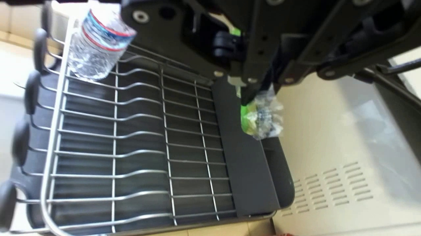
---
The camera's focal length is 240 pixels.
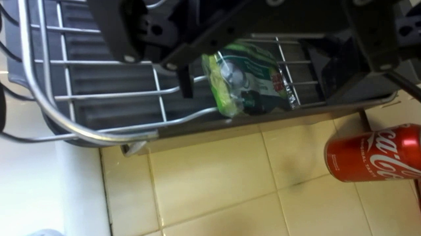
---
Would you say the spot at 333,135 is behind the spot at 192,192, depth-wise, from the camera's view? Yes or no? Yes.
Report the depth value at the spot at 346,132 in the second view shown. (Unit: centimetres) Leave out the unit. 41.9
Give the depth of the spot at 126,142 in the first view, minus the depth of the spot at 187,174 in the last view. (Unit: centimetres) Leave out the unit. 7.3
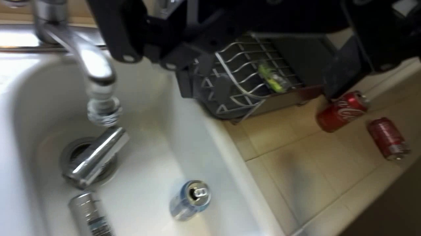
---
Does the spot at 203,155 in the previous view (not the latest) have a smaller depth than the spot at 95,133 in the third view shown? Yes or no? Yes.
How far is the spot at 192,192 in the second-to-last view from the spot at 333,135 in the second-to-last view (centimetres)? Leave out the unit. 26.2
